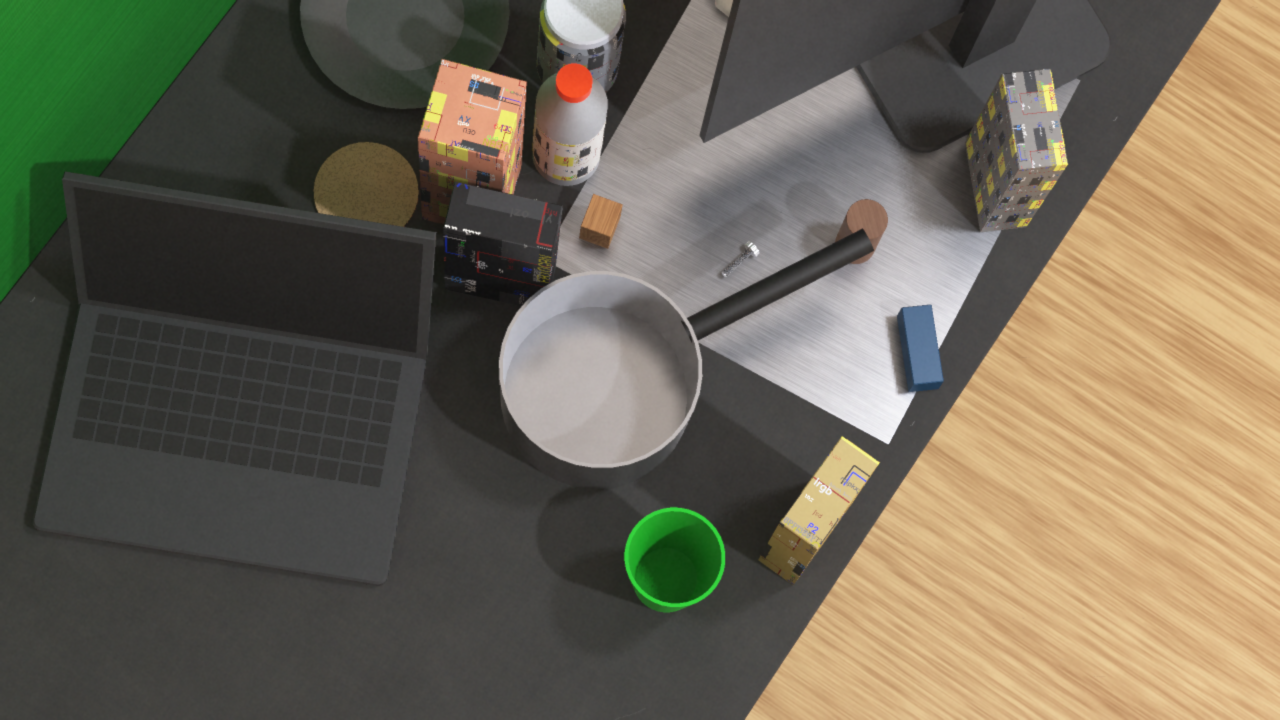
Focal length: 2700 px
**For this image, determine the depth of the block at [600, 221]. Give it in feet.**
7.7 ft

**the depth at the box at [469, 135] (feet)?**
7.1 ft

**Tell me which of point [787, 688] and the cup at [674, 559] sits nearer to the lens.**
the cup at [674, 559]

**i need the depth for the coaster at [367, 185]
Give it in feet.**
7.8 ft

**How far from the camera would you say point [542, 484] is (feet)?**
7.6 ft

